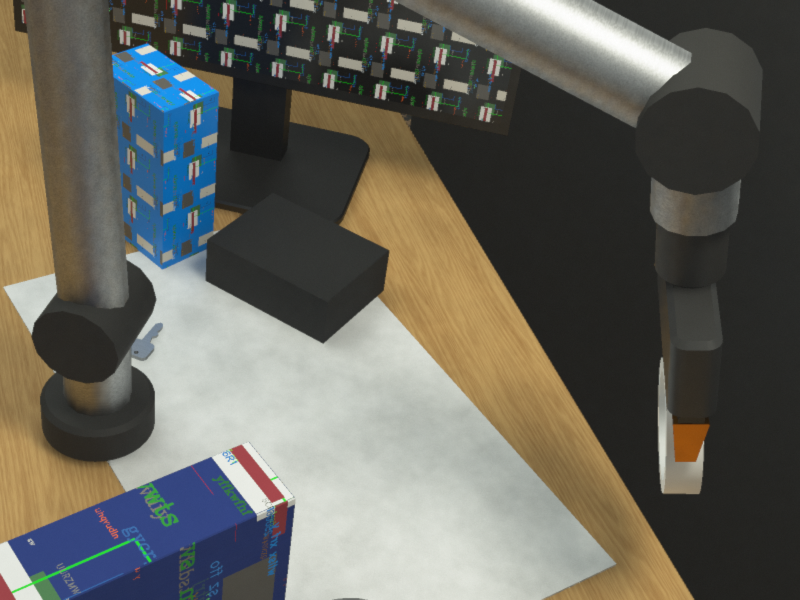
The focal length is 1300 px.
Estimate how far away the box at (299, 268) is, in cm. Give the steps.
Real size: about 14.8 cm
Endpoints: (221, 229), (368, 302)
Size in pixels = sqrt((368 - 221)^2 + (302 - 229)^2) = 164 px
Depth = focal length * real size / size in pixels = 1300 * 14.8 / 164 = 117.3 cm
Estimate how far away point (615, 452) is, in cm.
173.2
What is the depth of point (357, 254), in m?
1.176
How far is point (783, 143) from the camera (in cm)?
131.2
